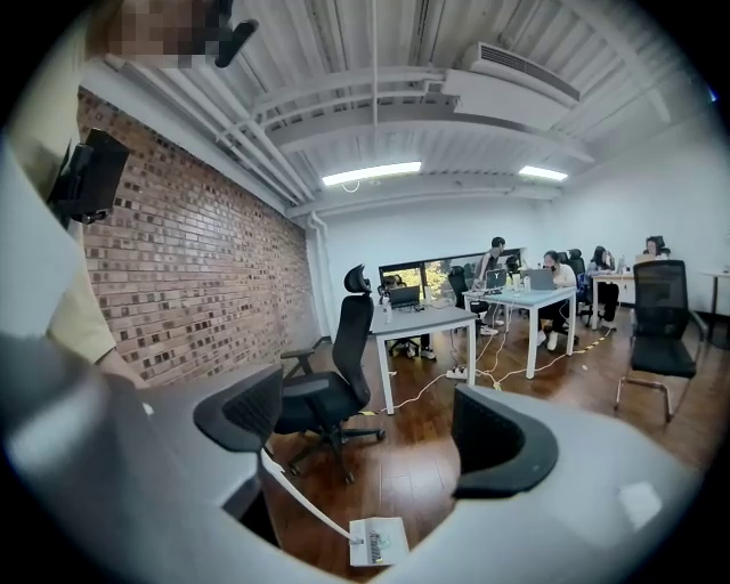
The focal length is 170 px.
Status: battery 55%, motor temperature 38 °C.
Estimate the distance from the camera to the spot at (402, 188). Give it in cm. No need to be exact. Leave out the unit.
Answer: 249
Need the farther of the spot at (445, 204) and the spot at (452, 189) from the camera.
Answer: spot at (445, 204)
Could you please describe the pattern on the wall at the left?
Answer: It has rows of reddish-brown bricks with scattered darker ones and pale joints between them.
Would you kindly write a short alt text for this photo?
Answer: A wide fisheye view of a shared office with people working at desks and empty chairs nearby.
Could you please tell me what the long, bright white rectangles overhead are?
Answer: They are ceiling lights that are switched on.
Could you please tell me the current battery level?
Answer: It is 55%.
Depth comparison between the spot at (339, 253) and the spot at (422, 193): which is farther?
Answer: spot at (339, 253)
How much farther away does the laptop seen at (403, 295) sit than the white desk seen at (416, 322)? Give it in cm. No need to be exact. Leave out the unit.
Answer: 64
